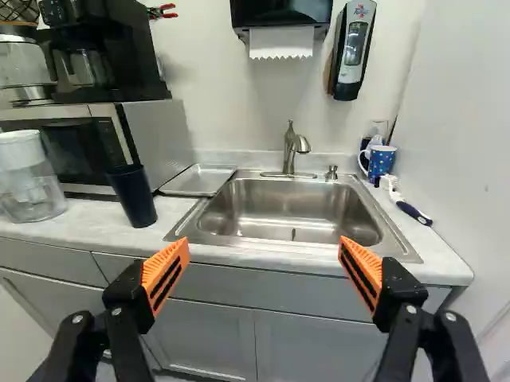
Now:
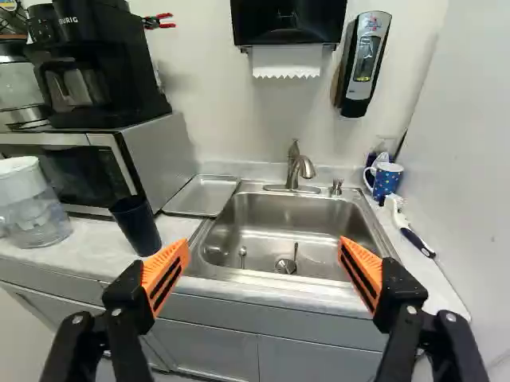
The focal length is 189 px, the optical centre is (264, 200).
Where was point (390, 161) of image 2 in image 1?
[384, 144]
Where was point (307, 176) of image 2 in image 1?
[303, 150]
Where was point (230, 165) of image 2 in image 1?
[228, 155]
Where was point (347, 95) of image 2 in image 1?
[340, 79]
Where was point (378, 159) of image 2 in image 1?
[371, 142]
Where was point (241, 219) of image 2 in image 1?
[239, 206]
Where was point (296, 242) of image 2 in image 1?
[294, 228]
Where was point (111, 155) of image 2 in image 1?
[110, 126]
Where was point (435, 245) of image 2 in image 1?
[431, 214]
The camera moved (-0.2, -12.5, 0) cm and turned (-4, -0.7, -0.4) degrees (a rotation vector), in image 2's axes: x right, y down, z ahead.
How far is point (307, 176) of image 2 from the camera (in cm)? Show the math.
In image 1: (303, 150)
Lens distortion: small
Corrected for the turn = (303, 150) rotated by (4, 0.7, 0.4) degrees = (307, 136)
Parallax in y = 136 - 176 = -40 px
Pixels from centre = 136 - 200 = -64 px
Depth = (focal length * move down - pixels from centre * move ahead) / parallax = (189 * (-12.5) - (-64) * 0) / (-40) = (-2362.5 - 0) / (-40) = -2362.5 / (-40) = 59.1 cm
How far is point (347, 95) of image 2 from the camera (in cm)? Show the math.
In image 1: (340, 79)
Lens distortion: small
Corrected for the turn = (340, 79) rotated by (4, 0.7, 0.4) degrees = (347, 59)
Parallax in y = 59 - 95 = -36 px
Pixels from centre = 59 - 200 = -141 px
Depth = (focal length * move down - pixels from centre * move ahead) / parallax = (189 * (-12.5) - (-141) * 0) / (-36) = (-2362.5 - 0) / (-36) = -2362.5 / (-36) = 65.6 cm
